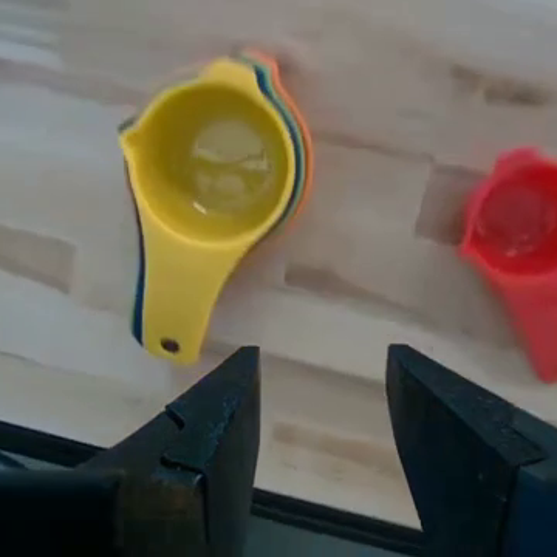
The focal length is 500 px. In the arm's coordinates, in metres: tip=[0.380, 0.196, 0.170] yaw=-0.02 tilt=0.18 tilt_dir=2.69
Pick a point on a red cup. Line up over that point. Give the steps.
Red cup: pixel (531, 214)
Going straight down, the gripper lands at: (352, 223)
Error right in the image ≈ 0.092 m
Error up in the image ≈ 0.008 m
Image right, in the arm's axes = (cos(yaw), sin(yaw)) = (cos(-0.02), sin(-0.02)) = (1.000, -0.020)
Image up, in the arm's axes = (-sin(yaw), cos(yaw)) = (0.020, 1.000)
Move = error right × image right + error up × image up = 0.092 × (1.000, -0.020) + 0.008 × (0.020, 1.000) = (0.092, 0.006) m
Target = tip + move = (0.380, 0.196) + (0.092, 0.006) = (0.472, 0.202) m
Distance to move = √(0.092² + 0.006²) = 0.092 m
Lined up before the move (within 0.02 m)? 0.092 ≥ 0.02, so no
